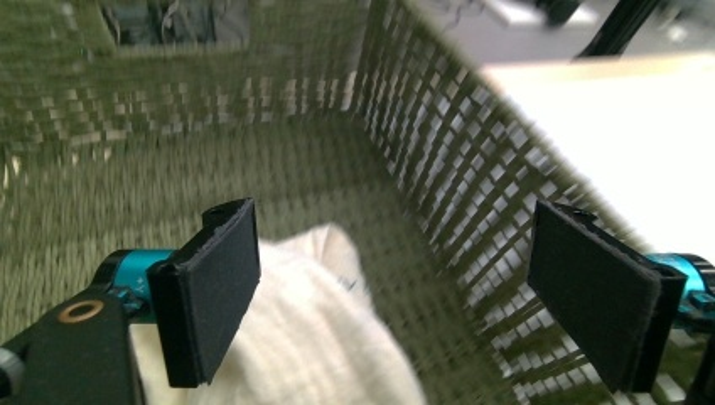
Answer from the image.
camera depth of the cream cloth @ 312,336: 0.198 m.
distance camera to the surface at 591,98: 0.425 m.
depth at the surface at 388,127: 0.272 m.
the surface at 373,238 camera depth: 0.244 m.
